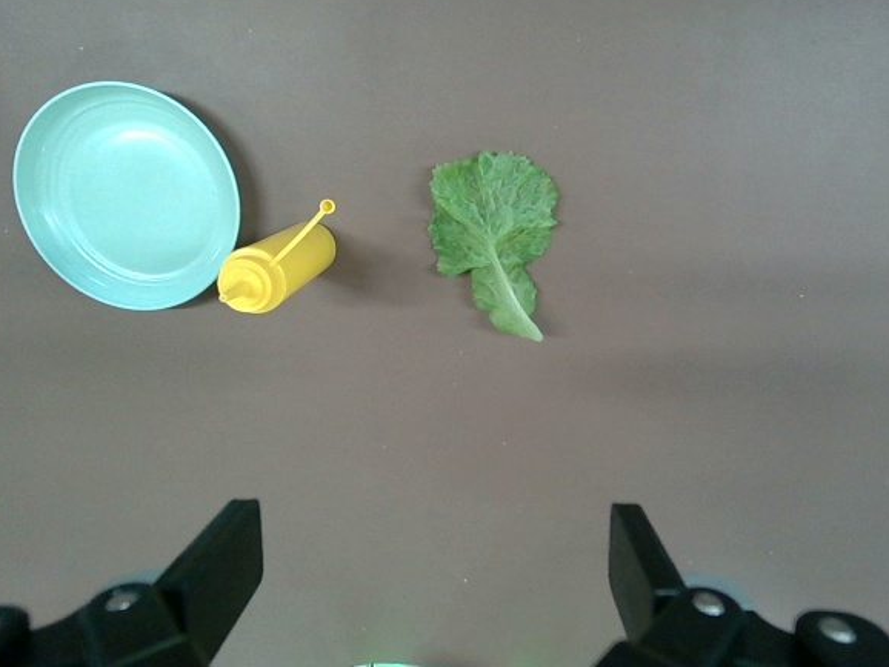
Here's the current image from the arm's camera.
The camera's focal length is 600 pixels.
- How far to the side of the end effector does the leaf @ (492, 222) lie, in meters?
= right: 0.025
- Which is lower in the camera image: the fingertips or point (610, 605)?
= point (610, 605)
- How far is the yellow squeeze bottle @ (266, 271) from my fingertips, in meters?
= 0.284
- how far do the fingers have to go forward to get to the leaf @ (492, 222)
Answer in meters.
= 0.366
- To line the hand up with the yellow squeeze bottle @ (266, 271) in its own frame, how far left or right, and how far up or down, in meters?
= left: 0.131, then up: 0.052
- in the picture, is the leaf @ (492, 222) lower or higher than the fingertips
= higher
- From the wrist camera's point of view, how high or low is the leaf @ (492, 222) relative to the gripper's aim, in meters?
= up: 0.086
